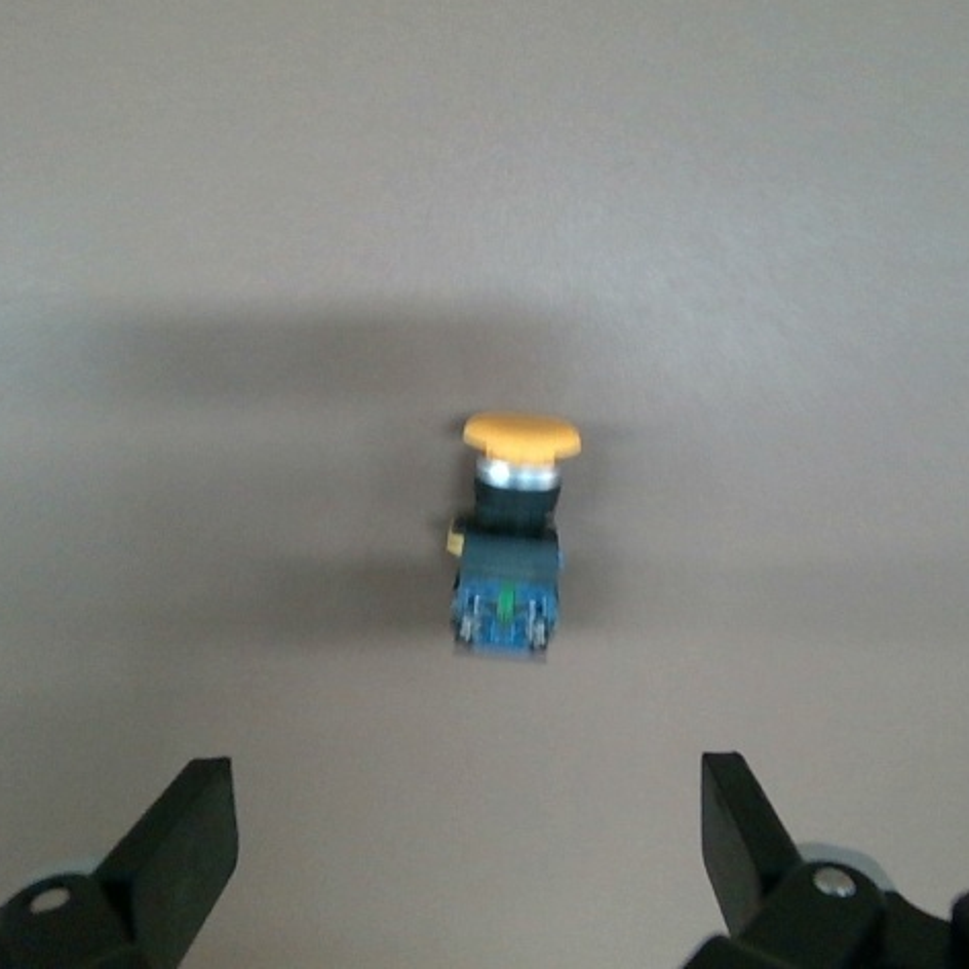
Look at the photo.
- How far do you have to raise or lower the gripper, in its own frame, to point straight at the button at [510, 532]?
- It's 3 centimeters up.
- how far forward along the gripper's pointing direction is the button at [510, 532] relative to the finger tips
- 11 centimeters more.
